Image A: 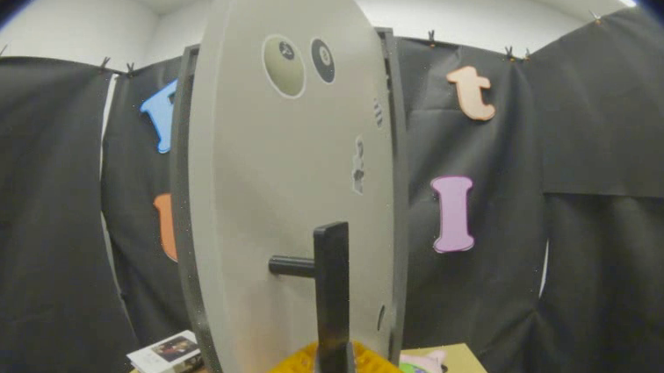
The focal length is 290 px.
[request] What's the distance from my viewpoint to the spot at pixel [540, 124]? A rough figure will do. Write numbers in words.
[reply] One hundred two centimetres
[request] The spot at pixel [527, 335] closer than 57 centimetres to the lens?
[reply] No
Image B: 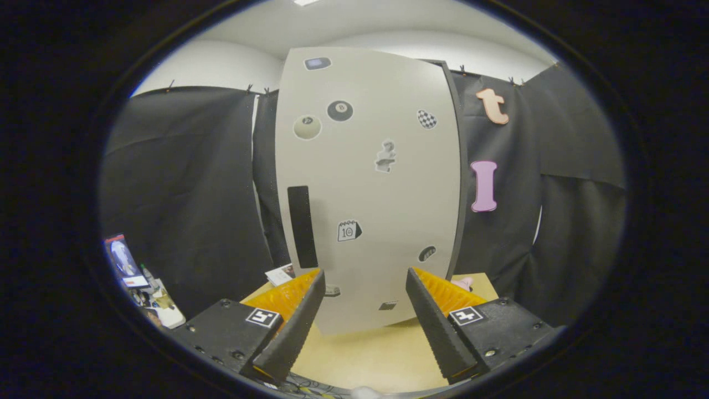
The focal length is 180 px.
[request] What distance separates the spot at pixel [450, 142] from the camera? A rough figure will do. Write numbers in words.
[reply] Thirty-five centimetres
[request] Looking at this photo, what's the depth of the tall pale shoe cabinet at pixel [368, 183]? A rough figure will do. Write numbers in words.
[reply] Thirty-one centimetres
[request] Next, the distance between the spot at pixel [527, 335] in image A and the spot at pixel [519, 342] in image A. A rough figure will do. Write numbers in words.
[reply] Six centimetres
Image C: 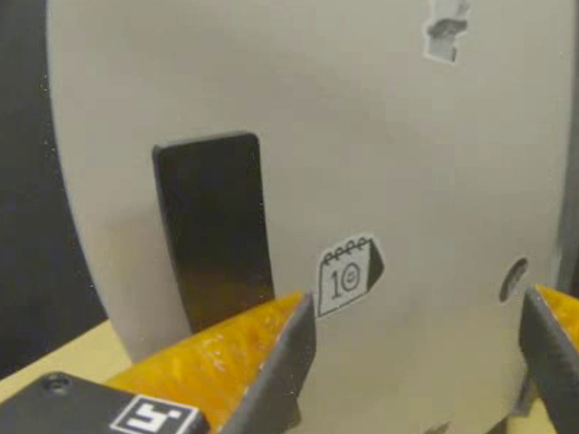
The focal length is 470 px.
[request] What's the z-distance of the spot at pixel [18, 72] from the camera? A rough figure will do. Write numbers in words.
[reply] One hundred three centimetres
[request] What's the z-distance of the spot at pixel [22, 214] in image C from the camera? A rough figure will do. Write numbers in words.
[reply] One hundred fourteen centimetres
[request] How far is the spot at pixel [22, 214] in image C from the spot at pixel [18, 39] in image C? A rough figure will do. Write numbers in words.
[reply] Fifty-one centimetres
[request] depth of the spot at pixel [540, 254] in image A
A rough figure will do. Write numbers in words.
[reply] One hundred centimetres
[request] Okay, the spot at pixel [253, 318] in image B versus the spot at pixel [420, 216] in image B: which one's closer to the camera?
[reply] The spot at pixel [253, 318] in image B
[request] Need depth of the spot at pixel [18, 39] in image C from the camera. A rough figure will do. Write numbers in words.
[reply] One hundred one centimetres
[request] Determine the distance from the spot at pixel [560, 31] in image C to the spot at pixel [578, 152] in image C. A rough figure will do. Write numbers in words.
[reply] Thirteen centimetres
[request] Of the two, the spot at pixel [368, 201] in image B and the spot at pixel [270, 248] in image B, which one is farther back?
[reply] The spot at pixel [270, 248] in image B
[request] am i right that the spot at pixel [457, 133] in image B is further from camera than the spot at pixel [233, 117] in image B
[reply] No
